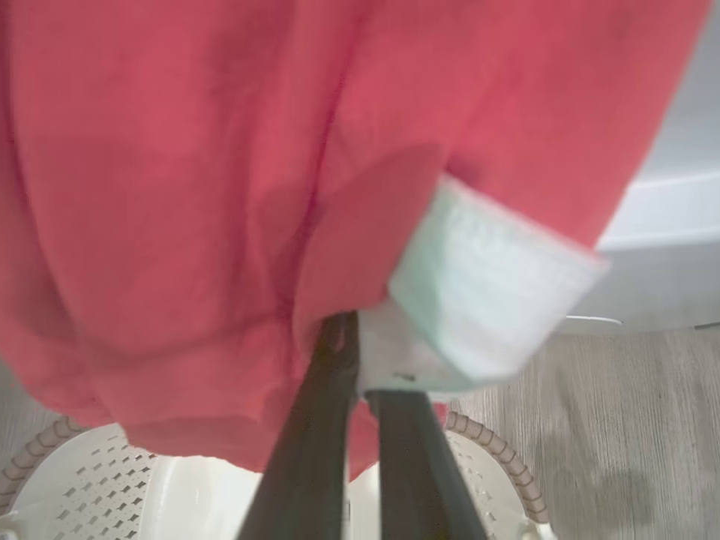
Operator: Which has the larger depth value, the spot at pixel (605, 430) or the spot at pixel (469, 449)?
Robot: That would be the spot at pixel (605, 430).
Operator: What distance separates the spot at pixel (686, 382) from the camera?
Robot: Close to 37.8 cm.
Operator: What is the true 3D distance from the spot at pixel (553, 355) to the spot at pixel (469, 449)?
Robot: The distance is about 21.0 cm.
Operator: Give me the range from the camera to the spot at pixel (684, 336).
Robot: I'd estimate 39.3 cm.
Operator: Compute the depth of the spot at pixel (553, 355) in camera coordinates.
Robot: Somewhere near 37.5 cm.
